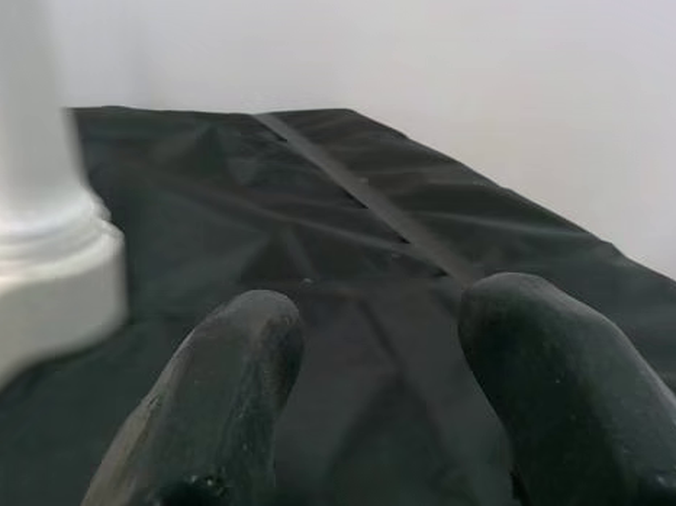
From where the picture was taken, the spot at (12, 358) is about 8.0 in away.
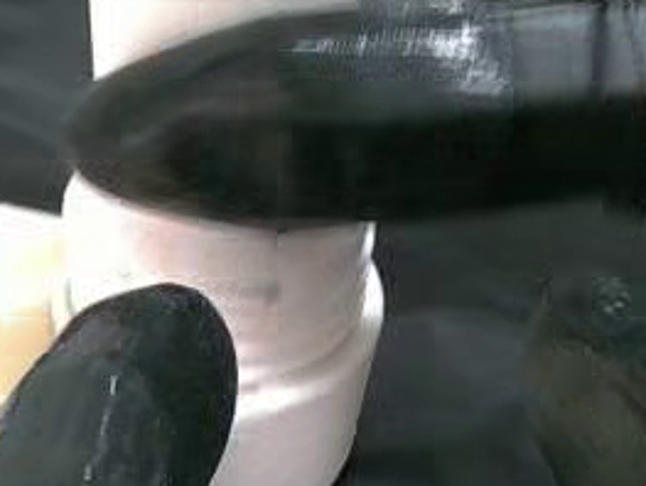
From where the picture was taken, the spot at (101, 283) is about 6.0 in away.
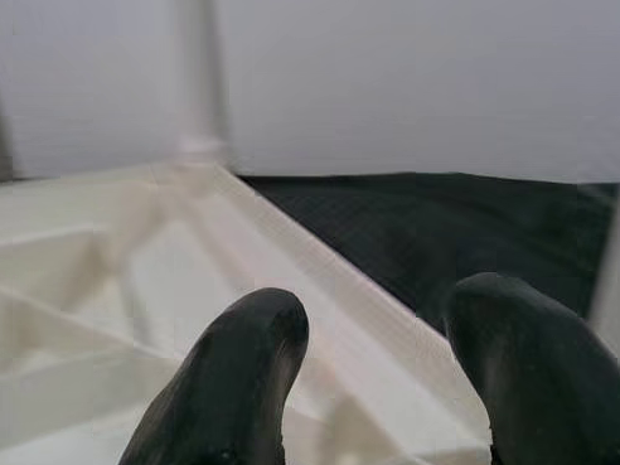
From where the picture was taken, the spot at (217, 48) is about 21.2 in away.
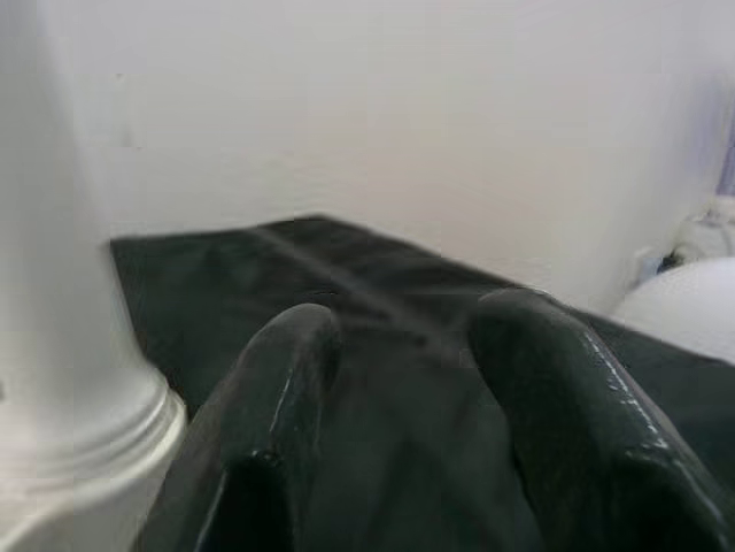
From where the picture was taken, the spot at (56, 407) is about 5.1 in away.
